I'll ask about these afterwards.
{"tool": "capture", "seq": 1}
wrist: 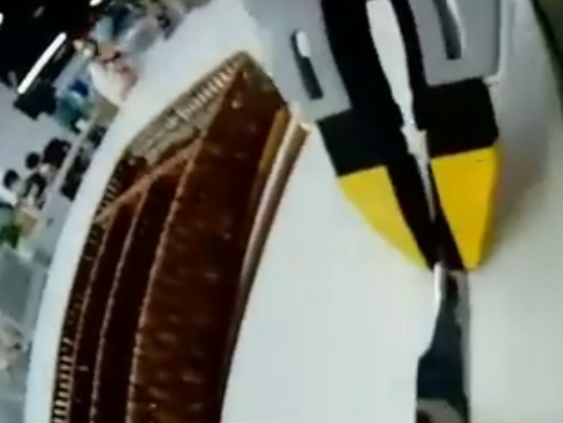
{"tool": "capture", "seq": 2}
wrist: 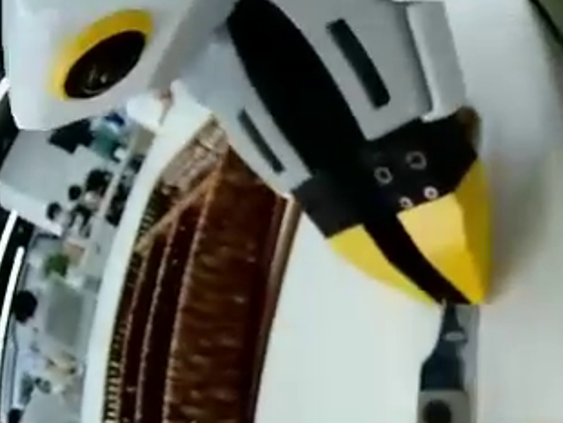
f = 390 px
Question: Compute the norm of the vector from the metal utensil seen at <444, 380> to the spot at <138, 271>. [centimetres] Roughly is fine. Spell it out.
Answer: Forty centimetres

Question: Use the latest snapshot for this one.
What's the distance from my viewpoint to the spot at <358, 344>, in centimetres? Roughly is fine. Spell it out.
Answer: Sixteen centimetres

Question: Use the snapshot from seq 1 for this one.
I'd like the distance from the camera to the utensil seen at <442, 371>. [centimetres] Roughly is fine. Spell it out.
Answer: Twelve centimetres

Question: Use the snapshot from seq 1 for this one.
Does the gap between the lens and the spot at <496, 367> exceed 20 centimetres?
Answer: Nope

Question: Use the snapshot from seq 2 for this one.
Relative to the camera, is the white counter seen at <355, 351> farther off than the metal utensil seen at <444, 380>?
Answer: Yep

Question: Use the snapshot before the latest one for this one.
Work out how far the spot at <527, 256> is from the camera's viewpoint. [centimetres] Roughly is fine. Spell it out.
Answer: Eleven centimetres

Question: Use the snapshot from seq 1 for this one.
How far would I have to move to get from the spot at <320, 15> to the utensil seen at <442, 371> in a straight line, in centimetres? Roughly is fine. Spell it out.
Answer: Thirteen centimetres

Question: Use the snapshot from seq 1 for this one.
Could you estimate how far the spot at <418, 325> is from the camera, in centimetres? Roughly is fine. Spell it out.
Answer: Thirteen centimetres

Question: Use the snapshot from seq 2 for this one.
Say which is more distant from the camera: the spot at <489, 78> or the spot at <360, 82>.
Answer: The spot at <489, 78>

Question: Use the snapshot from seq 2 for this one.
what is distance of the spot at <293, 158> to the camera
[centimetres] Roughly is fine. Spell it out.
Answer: Twelve centimetres

